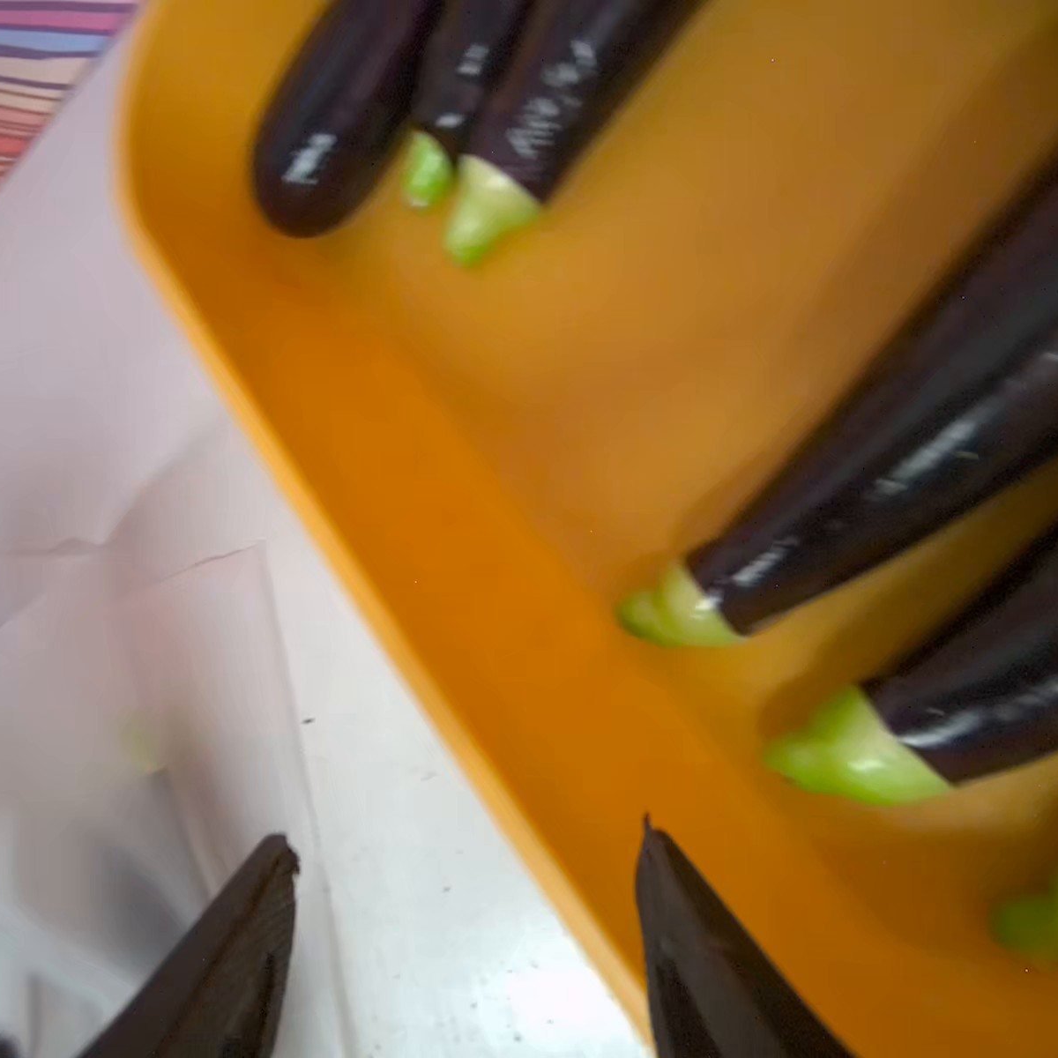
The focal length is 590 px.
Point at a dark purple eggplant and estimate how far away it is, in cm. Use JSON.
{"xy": [336, 112], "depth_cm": 19.8}
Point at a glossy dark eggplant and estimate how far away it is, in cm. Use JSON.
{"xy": [589, 49], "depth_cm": 15.7}
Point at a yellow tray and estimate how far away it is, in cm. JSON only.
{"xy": [518, 424], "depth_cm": 19.6}
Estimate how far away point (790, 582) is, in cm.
14.0
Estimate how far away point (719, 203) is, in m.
0.168
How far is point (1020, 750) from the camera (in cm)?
11.4
